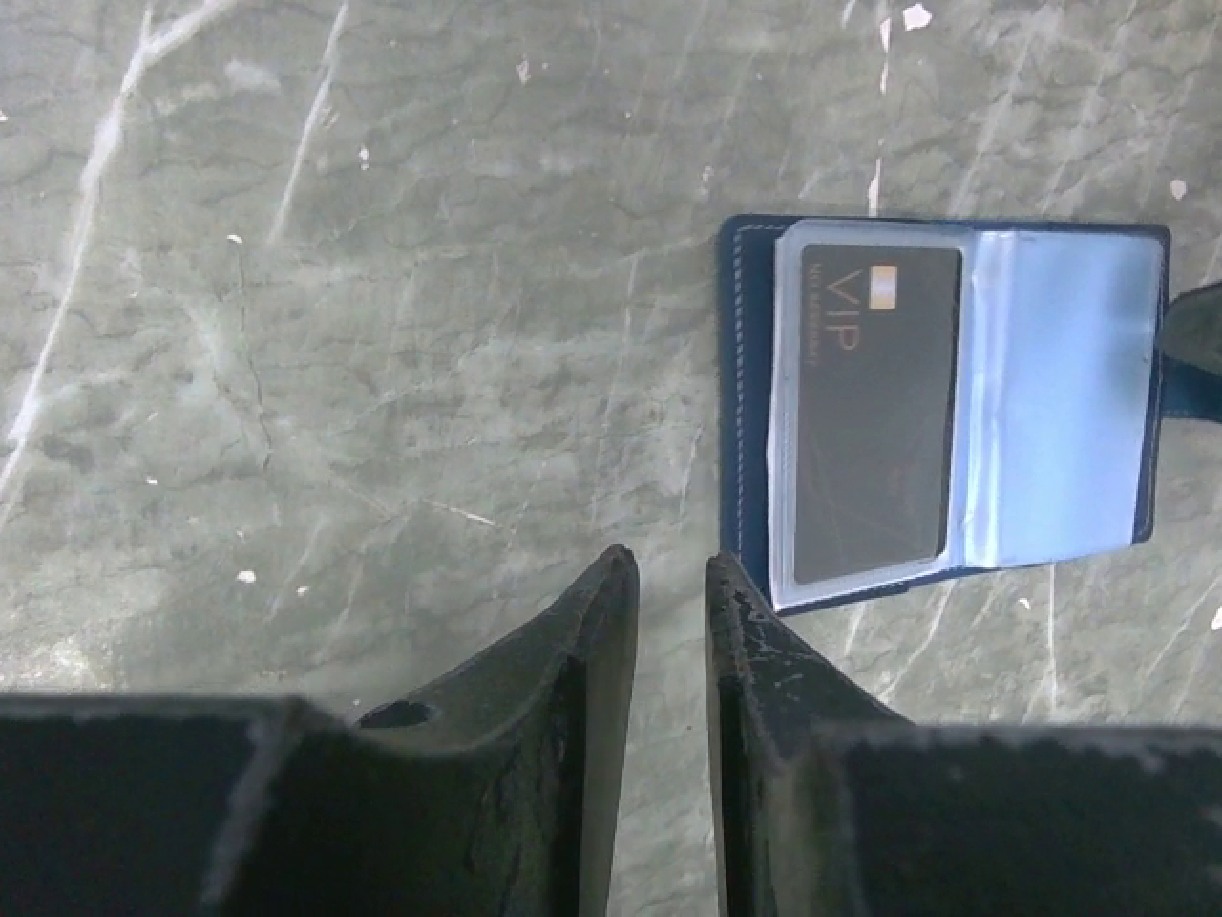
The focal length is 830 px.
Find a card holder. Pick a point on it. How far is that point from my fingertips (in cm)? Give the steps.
Where the fingertips would meet: at (670, 560), depth: about 14.9 cm
Card holder: at (957, 453), depth: about 23.1 cm
Forward = object depth - fingertip depth = 23.1 - 14.9 = 8.2 cm
Right of the fingertips: about 7.7 cm
Down from the fingertips: about -2.0 cm
Straight-line distance = sqrt(forward^2 + right^2 + down^2) = sqrt(8.2^2 + 7.7^2 + (-2.0)^2) = 11.4 cm
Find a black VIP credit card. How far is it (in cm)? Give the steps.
Position in the image: (877, 291)
Opposite edges: (874, 568), (881, 247)
Span in pixels = sqrt((881 - 874)^2 + (568 - 247)^2) = 321 px
True span: about 8.5 cm
Depth = focal length * true span / span in pixels = 830 * 8.5 / 321 = 22.0 cm
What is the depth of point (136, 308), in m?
0.15
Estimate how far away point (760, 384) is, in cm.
20.4
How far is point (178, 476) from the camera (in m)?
0.16
